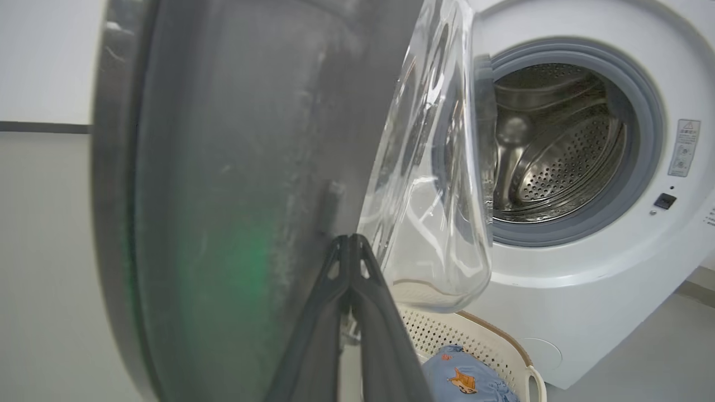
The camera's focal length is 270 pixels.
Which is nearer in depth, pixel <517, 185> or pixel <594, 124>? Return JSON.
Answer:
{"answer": "pixel <594, 124>"}
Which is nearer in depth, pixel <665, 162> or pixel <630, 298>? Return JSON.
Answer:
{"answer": "pixel <665, 162>"}
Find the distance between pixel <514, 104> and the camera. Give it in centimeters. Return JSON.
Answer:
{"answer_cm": 43.9}
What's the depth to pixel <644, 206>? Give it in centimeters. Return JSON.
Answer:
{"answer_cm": 40.6}
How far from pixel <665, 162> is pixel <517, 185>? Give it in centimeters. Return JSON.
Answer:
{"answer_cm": 19.8}
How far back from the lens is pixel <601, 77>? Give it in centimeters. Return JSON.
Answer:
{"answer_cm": 37.1}
